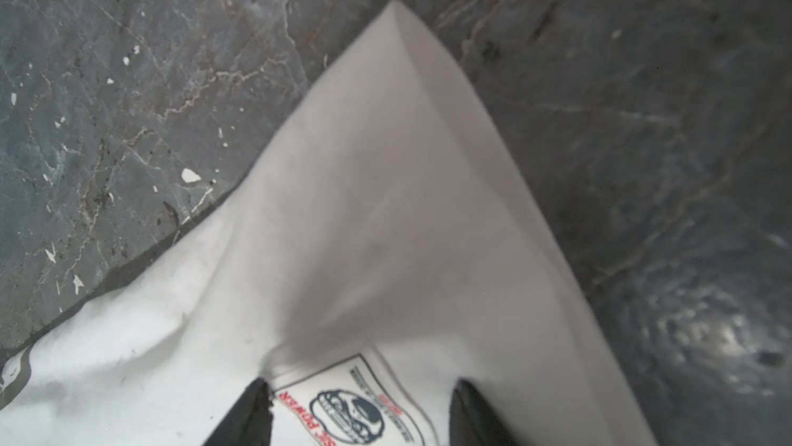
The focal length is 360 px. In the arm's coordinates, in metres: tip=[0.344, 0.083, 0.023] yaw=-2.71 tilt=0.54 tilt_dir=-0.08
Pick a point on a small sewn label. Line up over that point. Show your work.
Small sewn label: pixel (364, 423)
Where the gripper would land: (372, 379)
Gap right in the picture ≈ -0.003 m
Gap up in the picture ≈ -0.015 m
Picture right, in the arm's axes = (cos(yaw), sin(yaw)) = (cos(-2.71), sin(-2.71)) = (-0.908, -0.418)
Picture up, in the arm's axes = (-sin(yaw), cos(yaw)) = (0.418, -0.908)
Move = gap right × picture right + gap up × picture up = -0.003 × (-0.908, -0.418) + (-0.015) × (0.418, -0.908) = (-0.004, 0.015) m
New position = tip + move = (0.344, 0.083) + (-0.004, 0.015) = (0.340, 0.098) m
Distance to move = √((-0.004)² + 0.015²) = 0.016 m
Lined up to begin with (within 0.02 m)? 0.016 < 0.02, so yes
